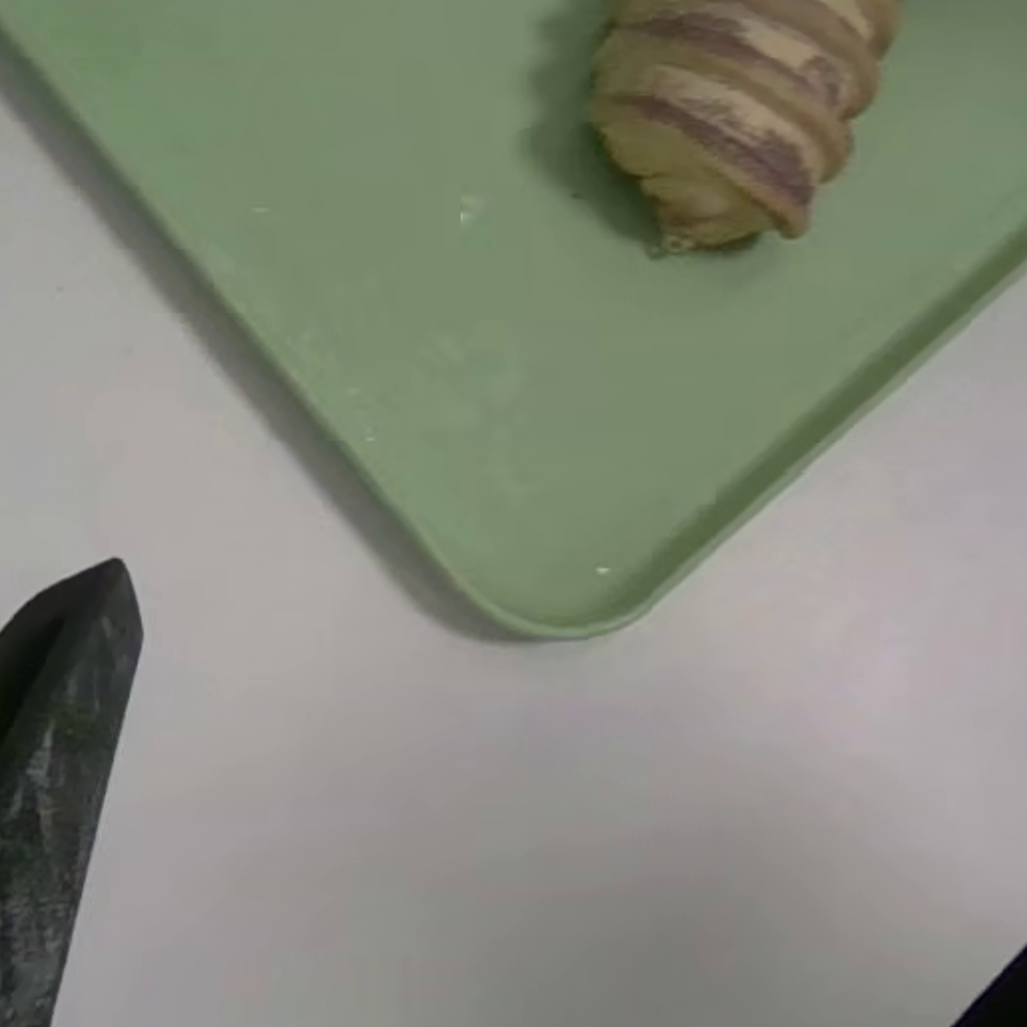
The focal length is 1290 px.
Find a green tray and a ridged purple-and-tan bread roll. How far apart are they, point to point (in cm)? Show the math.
Green tray: pixel (573, 391), depth: about 31.3 cm
Ridged purple-and-tan bread roll: pixel (750, 32), depth: about 28.5 cm
Gap across the image: about 8.4 cm
Depth gap = 31.3 - 28.5 = 2.8 cm
Straight-line distance = sqrt(gap across the image^2 + depth gap^2) = sqrt(8.4^2 + 2.8^2) = 8.9 cm
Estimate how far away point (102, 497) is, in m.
0.28
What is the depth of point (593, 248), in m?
0.32
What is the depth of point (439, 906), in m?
0.30
